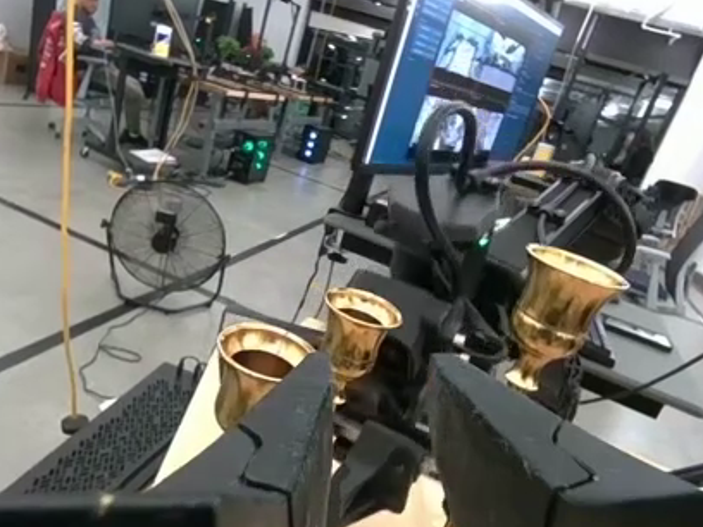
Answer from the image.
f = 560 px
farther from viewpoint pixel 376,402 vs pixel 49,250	pixel 49,250
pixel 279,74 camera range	5.1 metres
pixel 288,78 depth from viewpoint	5.2 metres
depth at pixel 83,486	0.8 metres
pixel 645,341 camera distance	1.2 metres
